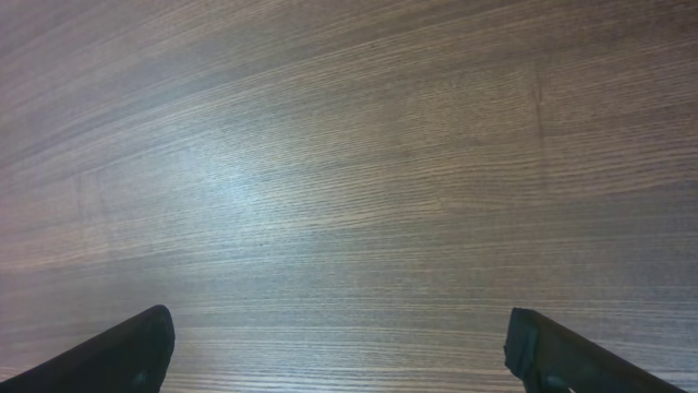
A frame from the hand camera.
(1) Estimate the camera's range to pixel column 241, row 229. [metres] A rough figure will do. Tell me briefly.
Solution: Looking through the camera, pixel column 241, row 229 is about 0.33 m away.
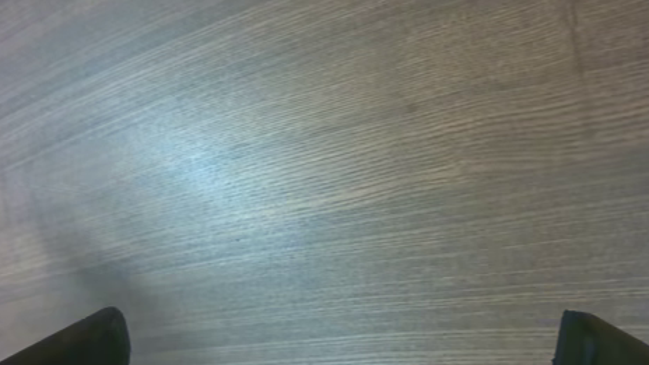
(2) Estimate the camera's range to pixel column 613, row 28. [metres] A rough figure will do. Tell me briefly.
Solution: Looking through the camera, pixel column 613, row 28 is about 0.23 m away.
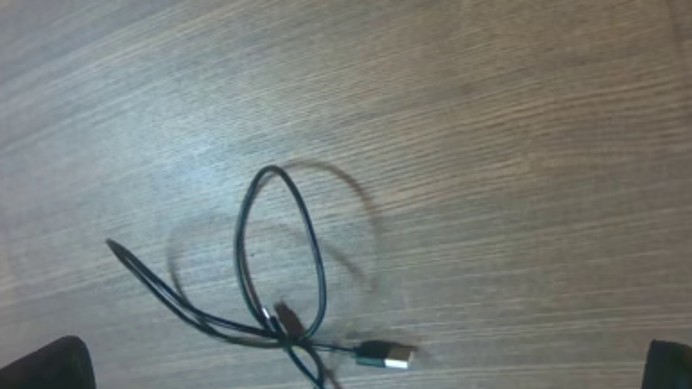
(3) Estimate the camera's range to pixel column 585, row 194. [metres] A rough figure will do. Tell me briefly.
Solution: Looking through the camera, pixel column 585, row 194 is about 0.27 m away.
